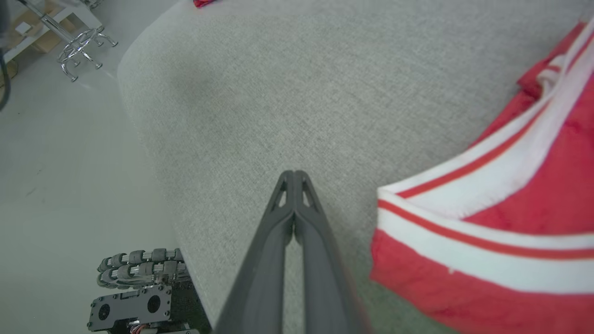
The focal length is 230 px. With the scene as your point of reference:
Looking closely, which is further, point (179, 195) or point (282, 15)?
point (282, 15)

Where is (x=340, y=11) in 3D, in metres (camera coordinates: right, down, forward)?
(0.038, -0.132, 0.190)

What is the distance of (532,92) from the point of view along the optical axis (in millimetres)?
105

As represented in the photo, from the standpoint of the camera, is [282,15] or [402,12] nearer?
[402,12]

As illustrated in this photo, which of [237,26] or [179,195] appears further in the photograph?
[237,26]

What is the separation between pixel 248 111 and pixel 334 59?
7.6cm

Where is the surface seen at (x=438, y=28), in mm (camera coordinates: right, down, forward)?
(98, -94, 151)

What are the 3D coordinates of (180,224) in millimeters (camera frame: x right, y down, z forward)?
(-83, 43, 161)

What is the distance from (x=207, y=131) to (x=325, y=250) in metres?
0.15

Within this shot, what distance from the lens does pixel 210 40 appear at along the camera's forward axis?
240 mm

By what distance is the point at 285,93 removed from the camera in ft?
0.55

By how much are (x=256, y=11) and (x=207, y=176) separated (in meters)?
0.18

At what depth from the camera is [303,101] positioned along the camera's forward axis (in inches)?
6.28

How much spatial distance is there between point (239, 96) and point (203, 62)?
0.08 meters

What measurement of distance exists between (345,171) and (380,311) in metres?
0.07

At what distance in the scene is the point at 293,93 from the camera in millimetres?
166

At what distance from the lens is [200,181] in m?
0.17

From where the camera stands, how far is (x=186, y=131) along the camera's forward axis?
19.5 centimetres

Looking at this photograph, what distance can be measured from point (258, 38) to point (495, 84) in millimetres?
187

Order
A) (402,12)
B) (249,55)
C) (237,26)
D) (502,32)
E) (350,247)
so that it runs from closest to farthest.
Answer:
(350,247) → (502,32) → (402,12) → (249,55) → (237,26)

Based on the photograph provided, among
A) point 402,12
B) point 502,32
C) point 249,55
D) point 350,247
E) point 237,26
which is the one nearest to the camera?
point 350,247

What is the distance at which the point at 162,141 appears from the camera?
20.4 centimetres

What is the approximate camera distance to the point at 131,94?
26.0 centimetres
